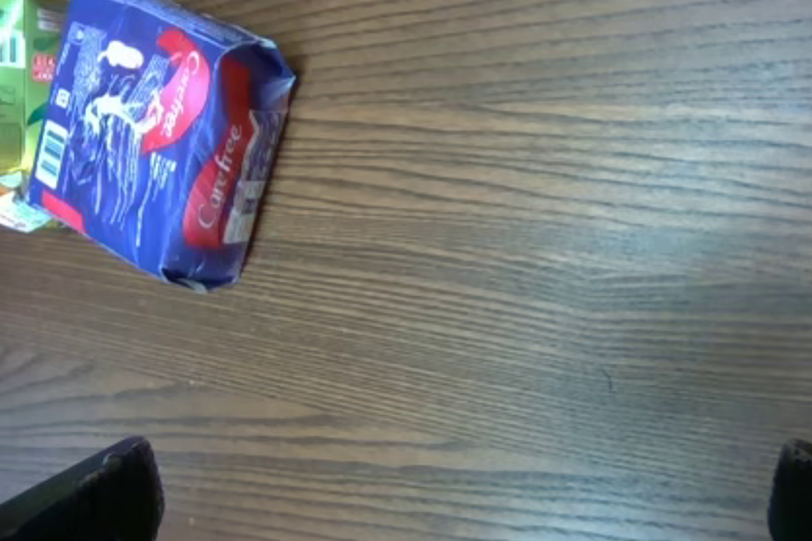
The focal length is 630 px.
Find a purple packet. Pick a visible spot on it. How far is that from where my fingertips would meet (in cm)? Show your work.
Where the fingertips would meet: pixel (460, 473), depth: about 9.5 cm
Purple packet: pixel (170, 86), depth: about 29.4 cm
Ahead = object depth - fingertip depth = 29.4 - 9.5 = 19.9 cm
Right of the fingertips: about -13.6 cm
Down from the fingertips: about -10.7 cm
Straight-line distance = sqrt(ahead^2 + right^2 + down^2) = sqrt(19.9^2 + (-13.6)^2 + (-10.7)^2) = 26.4 cm
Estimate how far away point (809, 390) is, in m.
0.253
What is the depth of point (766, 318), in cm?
25.8
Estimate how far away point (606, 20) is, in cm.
27.9
